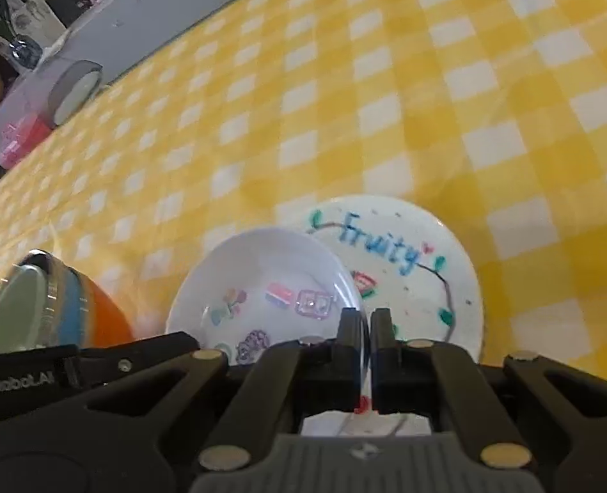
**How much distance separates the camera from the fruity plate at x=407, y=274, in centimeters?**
21.6 centimeters

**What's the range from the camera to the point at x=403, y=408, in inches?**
3.7 inches

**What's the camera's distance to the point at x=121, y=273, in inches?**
15.0 inches

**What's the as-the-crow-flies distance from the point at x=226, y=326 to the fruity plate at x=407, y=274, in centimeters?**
8.6 centimeters

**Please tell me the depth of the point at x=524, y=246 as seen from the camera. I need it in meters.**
0.206 meters

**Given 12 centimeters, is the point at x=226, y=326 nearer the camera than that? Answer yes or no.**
no

